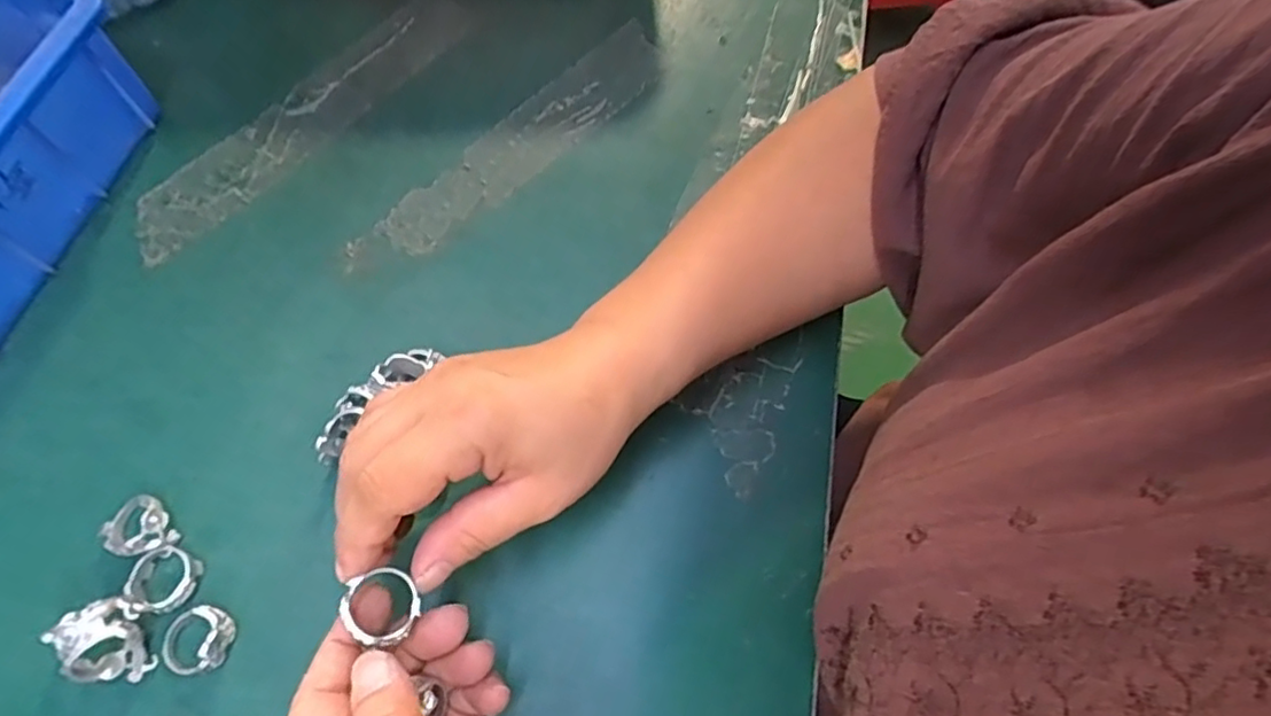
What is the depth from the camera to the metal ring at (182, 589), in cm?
28.1
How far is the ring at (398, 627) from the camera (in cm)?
23.6
